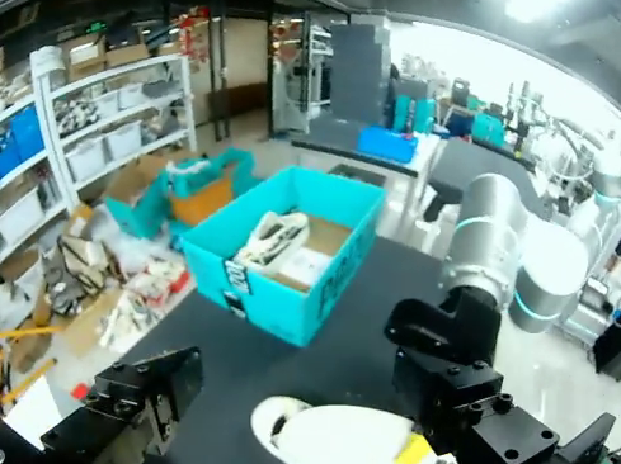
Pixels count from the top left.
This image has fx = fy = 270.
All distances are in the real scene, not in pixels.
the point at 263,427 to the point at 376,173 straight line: 1.315 m.
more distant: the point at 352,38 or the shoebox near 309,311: The point at 352,38.
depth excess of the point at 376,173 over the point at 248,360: 0.952 m.
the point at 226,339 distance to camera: 0.478 m.
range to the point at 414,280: 0.635 m.
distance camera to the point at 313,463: 0.167 m.
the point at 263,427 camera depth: 0.303 m.
